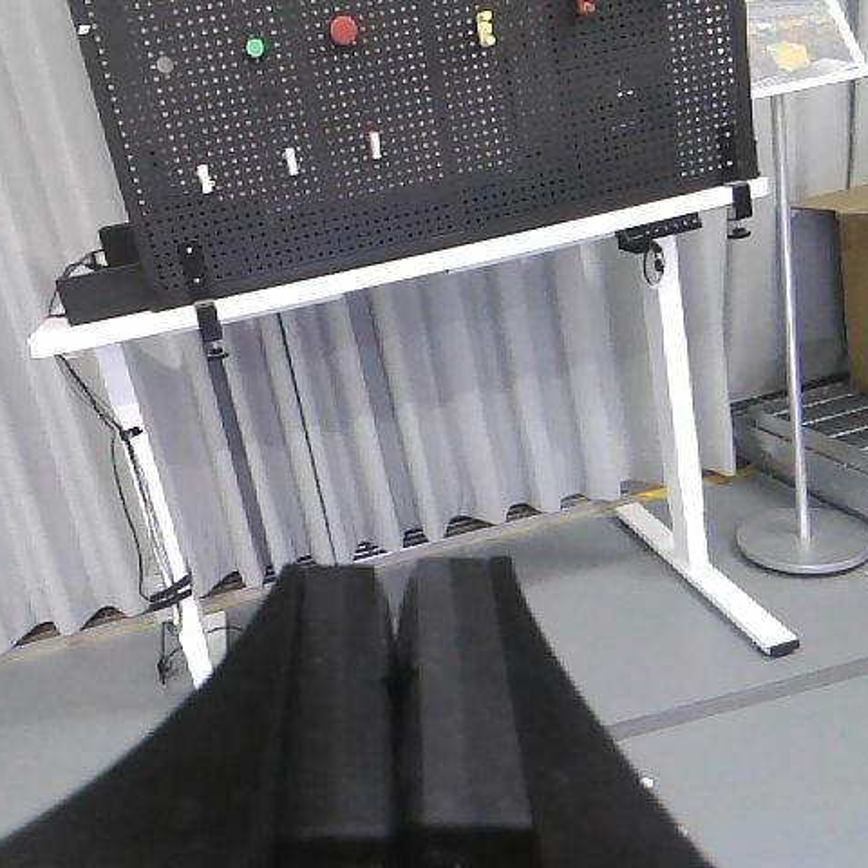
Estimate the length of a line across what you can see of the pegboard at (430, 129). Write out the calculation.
True span ~ 98.2 cm
Edge pixels: (112, 154), (750, 104)
Apparent span = sqrt((750 - 112)**2 + (154 - 104)**2) = 640 px
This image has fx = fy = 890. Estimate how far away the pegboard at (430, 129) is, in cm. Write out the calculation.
Distance = focal length * true span / apparent span = 890 * 98.2 / 640 = 136.6 cm
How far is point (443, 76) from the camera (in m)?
1.322
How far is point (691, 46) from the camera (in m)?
1.387
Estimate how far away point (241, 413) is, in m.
2.064
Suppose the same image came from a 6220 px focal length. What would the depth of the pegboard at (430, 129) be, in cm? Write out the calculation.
Distance = focal length * true span / apparent span = 6220 * 98.2 / 640 = 954.4 cm
